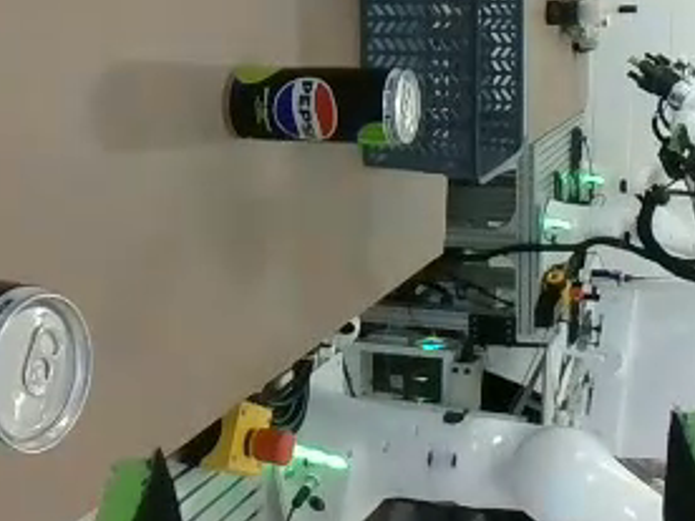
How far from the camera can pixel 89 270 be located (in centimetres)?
54.6

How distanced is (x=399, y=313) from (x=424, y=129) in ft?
7.582

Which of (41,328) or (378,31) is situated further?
(378,31)

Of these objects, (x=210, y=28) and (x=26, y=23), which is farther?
(x=210, y=28)

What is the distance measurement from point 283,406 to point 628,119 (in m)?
3.745

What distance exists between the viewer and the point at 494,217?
299.7 centimetres

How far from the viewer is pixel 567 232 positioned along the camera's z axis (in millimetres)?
2889

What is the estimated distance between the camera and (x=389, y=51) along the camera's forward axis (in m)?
0.896

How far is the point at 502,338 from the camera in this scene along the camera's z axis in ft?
10.051

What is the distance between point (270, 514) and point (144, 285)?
594mm

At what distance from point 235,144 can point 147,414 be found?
21.9 centimetres

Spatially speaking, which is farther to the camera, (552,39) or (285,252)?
(552,39)

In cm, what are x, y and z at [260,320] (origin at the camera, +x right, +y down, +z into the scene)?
(-7.4, 5.2, 77.1)

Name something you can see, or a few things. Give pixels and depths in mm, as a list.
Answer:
- table can (326, 106): 648 mm

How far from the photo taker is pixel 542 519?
3.170ft

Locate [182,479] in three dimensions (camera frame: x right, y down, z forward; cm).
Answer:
(-17.1, 22.7, 91.5)

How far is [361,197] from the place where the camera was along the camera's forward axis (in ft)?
3.132

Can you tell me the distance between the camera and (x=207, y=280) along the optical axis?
2.244 ft
